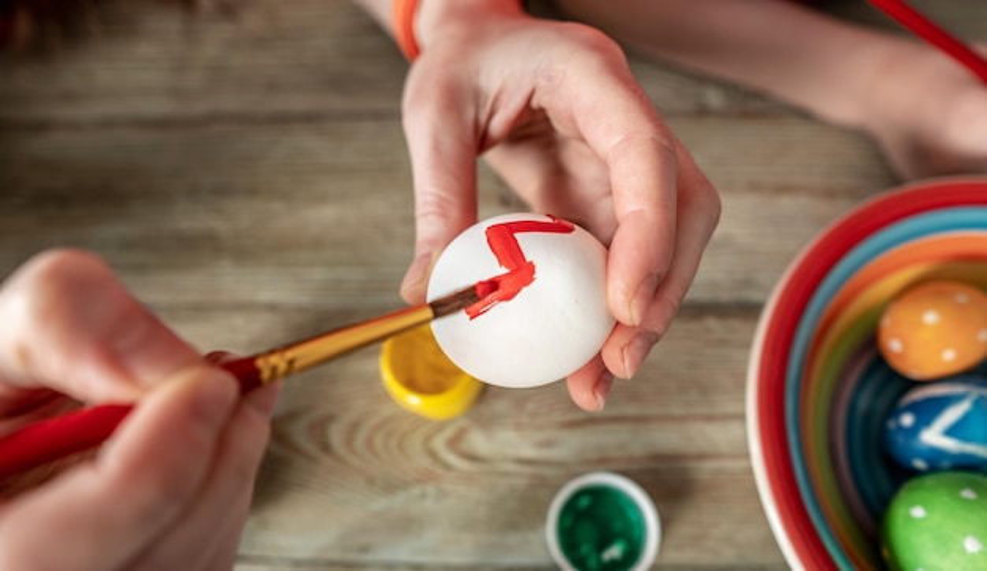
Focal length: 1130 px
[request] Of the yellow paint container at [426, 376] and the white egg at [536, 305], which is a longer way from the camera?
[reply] The yellow paint container
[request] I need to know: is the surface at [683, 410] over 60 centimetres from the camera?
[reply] No
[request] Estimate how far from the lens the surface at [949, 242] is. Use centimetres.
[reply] 32.7 centimetres
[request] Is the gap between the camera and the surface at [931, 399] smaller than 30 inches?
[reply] Yes
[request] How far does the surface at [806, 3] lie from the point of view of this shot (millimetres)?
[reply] 413 millimetres
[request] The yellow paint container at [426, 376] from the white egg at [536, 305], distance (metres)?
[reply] 0.097 metres
